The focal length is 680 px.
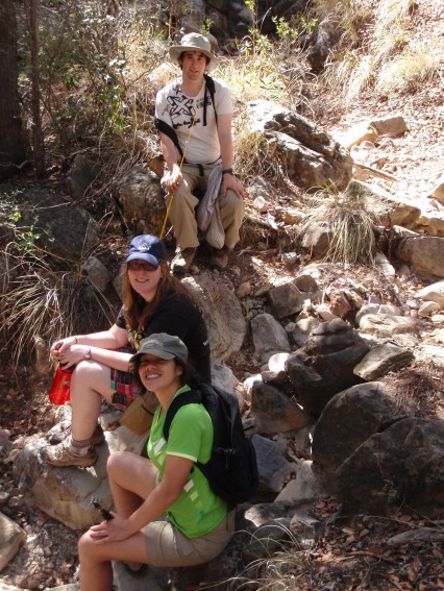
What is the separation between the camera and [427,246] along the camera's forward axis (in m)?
5.20

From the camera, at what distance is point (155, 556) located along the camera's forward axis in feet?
9.06

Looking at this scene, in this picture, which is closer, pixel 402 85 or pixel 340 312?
pixel 340 312

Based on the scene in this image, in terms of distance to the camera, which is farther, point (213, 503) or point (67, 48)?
point (67, 48)

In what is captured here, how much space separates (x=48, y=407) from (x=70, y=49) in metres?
2.94

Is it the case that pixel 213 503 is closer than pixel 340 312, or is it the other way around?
pixel 213 503

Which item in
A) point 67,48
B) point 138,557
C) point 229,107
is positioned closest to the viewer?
point 138,557

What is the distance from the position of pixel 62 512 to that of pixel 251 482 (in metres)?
1.47

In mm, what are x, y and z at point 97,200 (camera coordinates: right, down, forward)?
(-987, -751, 5394)

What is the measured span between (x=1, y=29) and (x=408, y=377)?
4.02 m

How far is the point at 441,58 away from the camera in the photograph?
24.8ft

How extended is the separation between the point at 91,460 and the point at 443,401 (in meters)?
1.88

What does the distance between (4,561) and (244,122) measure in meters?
3.98

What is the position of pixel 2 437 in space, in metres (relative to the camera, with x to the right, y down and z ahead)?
(-1.39, 0.90, 4.33)

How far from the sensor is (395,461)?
296 cm

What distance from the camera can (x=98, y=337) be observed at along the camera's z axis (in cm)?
364

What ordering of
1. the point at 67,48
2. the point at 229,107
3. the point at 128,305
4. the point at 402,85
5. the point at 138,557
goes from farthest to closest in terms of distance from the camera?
1. the point at 402,85
2. the point at 67,48
3. the point at 229,107
4. the point at 128,305
5. the point at 138,557

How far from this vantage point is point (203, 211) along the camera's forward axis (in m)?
4.52

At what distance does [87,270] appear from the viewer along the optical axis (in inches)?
189

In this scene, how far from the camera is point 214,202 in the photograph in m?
4.53

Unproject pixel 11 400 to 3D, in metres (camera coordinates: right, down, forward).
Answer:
(-1.41, 0.71, 4.60)

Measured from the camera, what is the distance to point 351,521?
2.97 metres

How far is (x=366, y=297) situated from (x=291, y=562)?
247 centimetres
